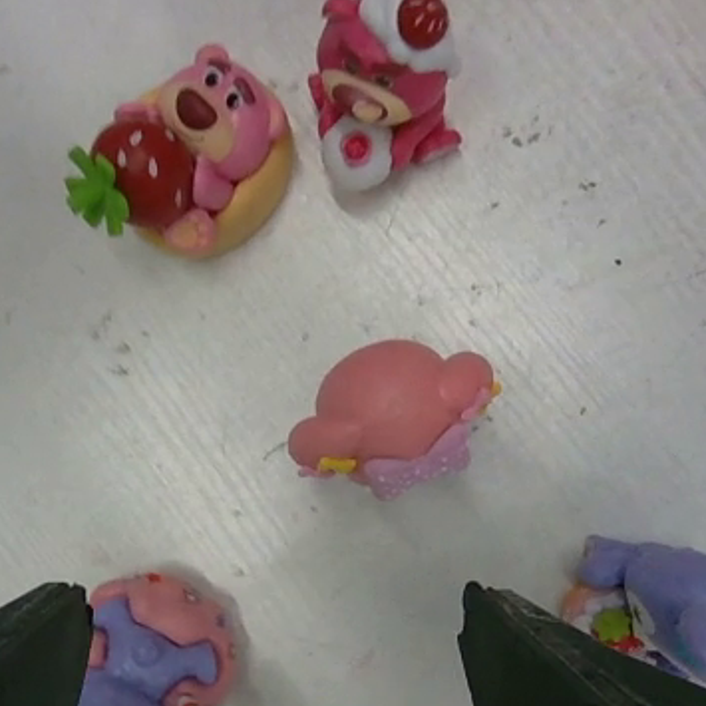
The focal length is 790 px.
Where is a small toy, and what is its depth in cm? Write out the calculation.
Location: (396, 404)
Edge pixels: (319, 393), (467, 438)
Apparent span = √((467 - 319)² + (438 - 393)²) = 155 px
Physical span ≈ 4.2 cm
Depth = focal length × physical span / apparent span = 790 × 4.2 / 155 = 21.4 cm
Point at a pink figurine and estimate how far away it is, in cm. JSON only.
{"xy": [388, 64], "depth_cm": 19.9}
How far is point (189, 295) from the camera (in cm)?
26.6
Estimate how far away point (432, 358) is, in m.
0.212
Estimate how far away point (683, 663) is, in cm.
19.8
